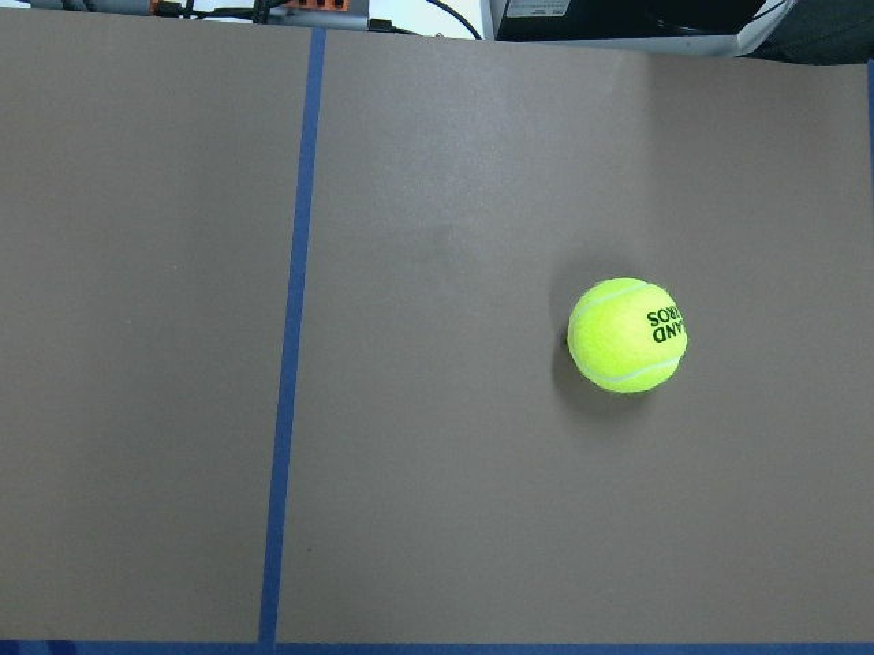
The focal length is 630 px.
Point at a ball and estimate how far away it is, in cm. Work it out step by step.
Position in the image: (626, 328)
Edge pixels: (567, 335), (686, 335)
Span in the image = 686 - 567 = 119 px
True span: about 6.6 cm
Distance = focal length * true span / span in the image = 630 * 6.6 / 119 = 34.9 cm
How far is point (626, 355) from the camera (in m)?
0.351
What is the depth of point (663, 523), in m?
0.395
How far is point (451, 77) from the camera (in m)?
0.436
